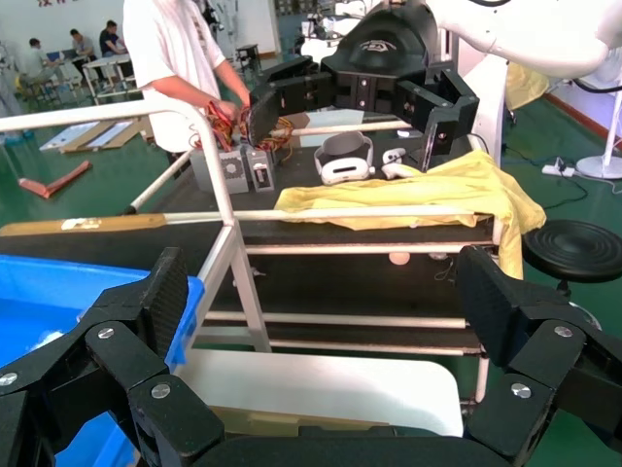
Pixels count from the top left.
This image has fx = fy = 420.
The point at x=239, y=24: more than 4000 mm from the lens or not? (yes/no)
Yes

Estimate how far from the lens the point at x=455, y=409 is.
68.5 cm

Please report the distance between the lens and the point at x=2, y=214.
335.7 cm

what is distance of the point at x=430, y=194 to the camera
112.3 cm

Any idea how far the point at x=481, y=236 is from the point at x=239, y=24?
558.1 cm

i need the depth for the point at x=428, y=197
112.1 cm

